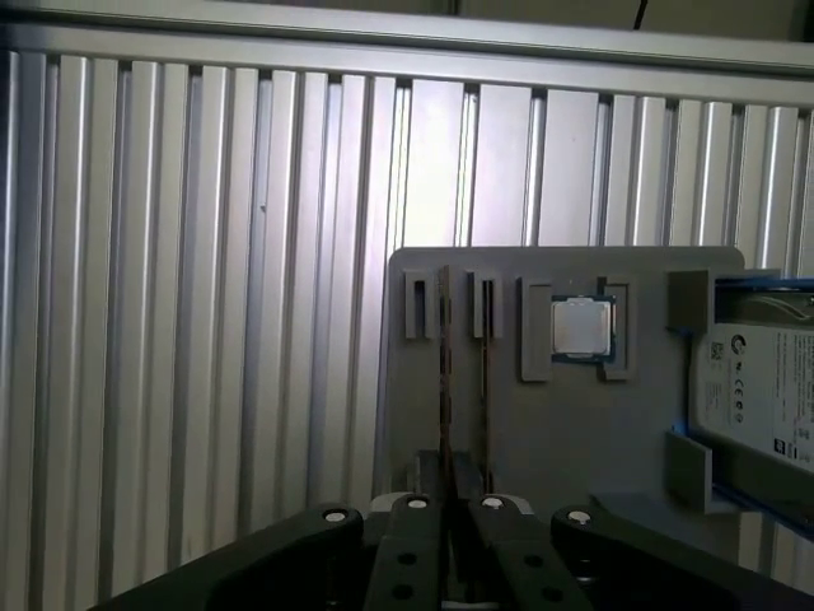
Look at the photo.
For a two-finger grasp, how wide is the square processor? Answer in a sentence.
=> To fit around the square processor, the fingers should spread 34 millimeters.
